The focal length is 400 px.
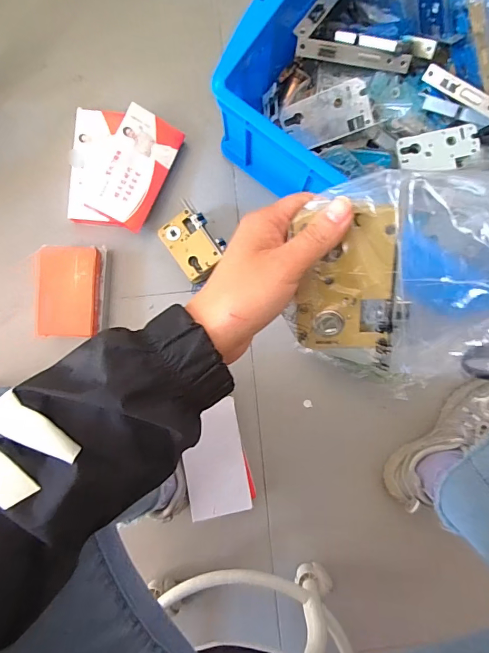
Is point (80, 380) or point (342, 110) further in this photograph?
point (342, 110)

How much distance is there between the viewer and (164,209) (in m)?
0.647

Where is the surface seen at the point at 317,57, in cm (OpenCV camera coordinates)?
(10.5, -38.7, 57.3)

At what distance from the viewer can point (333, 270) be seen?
0.798 ft

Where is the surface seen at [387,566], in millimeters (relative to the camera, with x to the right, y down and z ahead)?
(244, 411, 682)

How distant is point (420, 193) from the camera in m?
0.210

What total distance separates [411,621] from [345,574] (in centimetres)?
13.8

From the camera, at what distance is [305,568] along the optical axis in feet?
1.983

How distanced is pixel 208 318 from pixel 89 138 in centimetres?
54.9

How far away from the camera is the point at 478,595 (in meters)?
0.666

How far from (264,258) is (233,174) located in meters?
0.485

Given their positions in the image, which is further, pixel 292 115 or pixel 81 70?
pixel 81 70

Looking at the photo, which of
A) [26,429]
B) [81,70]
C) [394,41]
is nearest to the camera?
[26,429]

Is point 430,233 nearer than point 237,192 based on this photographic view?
Yes

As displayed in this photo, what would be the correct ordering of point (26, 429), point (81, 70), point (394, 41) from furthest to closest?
point (81, 70)
point (394, 41)
point (26, 429)

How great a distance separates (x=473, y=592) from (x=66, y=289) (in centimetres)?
82.3

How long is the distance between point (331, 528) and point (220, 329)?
59.3 cm

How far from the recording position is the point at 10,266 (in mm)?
633

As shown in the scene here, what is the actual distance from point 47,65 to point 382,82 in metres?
0.524

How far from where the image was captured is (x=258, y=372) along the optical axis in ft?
2.108

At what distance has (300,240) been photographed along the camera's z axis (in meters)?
0.219

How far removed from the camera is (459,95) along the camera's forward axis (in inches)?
22.03

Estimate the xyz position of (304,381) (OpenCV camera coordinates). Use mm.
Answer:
(95, 87, 635)
